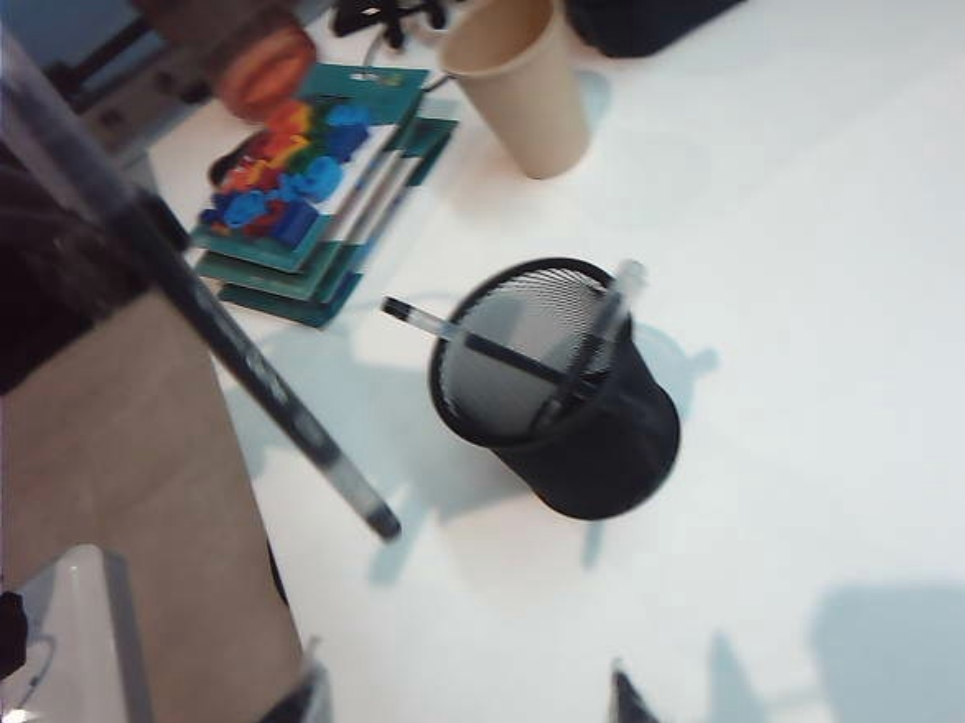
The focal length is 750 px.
<question>How far do the arm's fingertips sit from the beige cup at pixel column 524, row 61?</question>
<answer>0.384 meters</answer>
